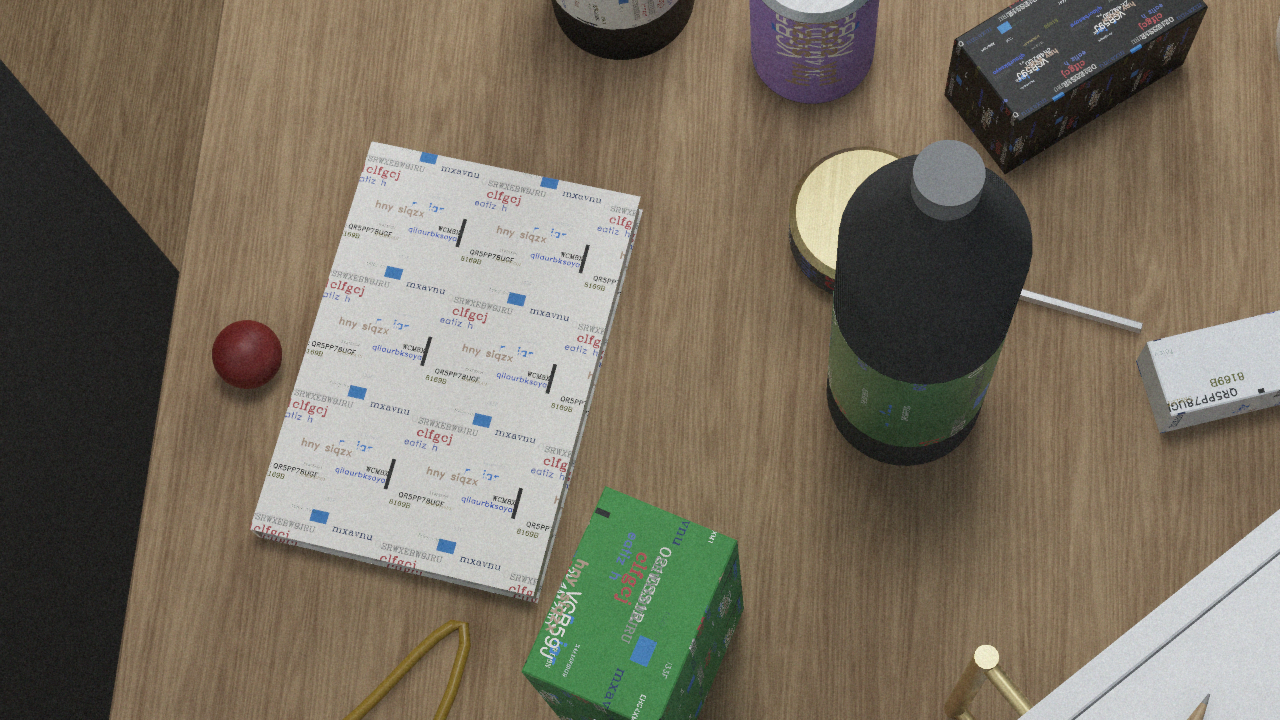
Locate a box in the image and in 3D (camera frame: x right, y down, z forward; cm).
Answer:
(1062, 67), at (23.5, -16.3, 107.6)

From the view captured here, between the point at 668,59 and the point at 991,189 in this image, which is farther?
the point at 668,59

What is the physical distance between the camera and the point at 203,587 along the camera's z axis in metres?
1.094

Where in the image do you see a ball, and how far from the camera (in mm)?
(247, 354), 1094 mm

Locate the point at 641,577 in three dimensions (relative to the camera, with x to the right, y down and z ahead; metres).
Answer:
(0.001, 0.101, 0.901)

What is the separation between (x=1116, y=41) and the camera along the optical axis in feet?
3.539

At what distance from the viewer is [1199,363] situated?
1057 mm

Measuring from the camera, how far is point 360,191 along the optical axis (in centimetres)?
113.9

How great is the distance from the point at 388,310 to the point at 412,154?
9.8cm

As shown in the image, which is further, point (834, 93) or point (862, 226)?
point (834, 93)

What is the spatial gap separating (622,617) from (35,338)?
884 mm

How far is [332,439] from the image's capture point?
1093mm

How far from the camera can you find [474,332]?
3.633 feet

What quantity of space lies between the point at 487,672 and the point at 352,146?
0.332 m

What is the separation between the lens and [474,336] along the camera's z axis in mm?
1106

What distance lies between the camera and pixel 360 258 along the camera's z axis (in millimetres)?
1126

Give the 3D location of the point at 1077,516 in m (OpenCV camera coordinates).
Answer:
(0.242, 0.087, 1.072)

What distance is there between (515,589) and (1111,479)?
336mm

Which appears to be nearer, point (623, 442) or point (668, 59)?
point (623, 442)
